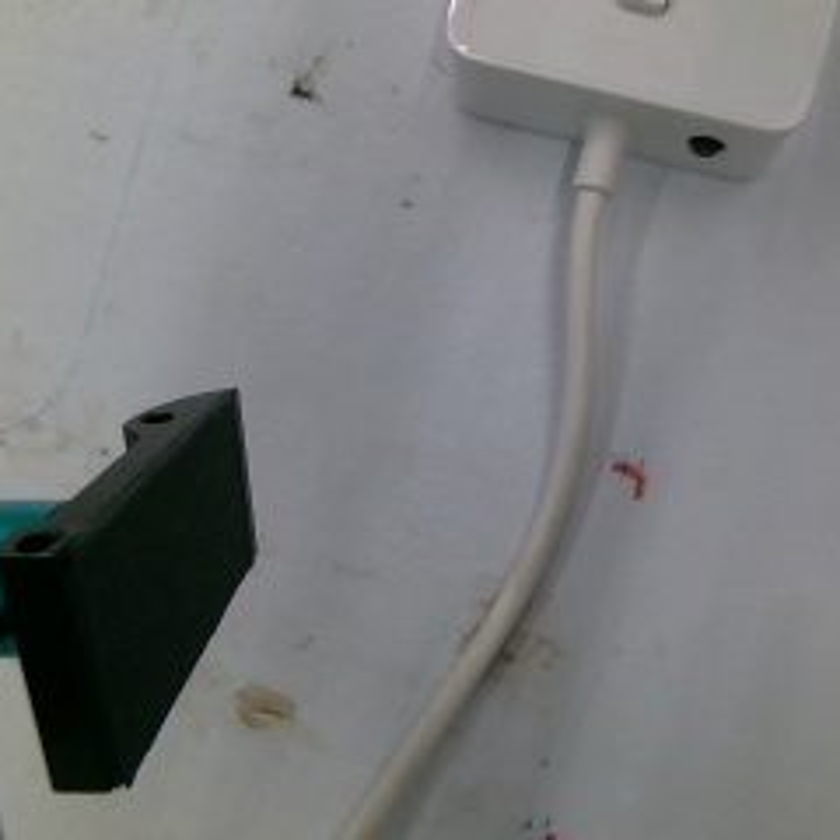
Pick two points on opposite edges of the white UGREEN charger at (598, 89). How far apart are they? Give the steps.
Actual size ≈ 8.3 cm
Edge pixels: (460, 89), (813, 89)
Size in pixels = 813 - 460 = 353 px
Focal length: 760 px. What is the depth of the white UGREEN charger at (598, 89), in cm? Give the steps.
Distance = focal length · actual size / size in pixels = 760 · 8.3 / 353 = 17.9 cm
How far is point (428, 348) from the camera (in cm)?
20.1
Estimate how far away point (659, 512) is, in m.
0.196
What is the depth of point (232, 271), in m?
0.205
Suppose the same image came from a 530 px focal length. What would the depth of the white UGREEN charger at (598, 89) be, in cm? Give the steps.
Distance = focal length · actual size / size in pixels = 530 · 8.3 / 353 = 12.5 cm
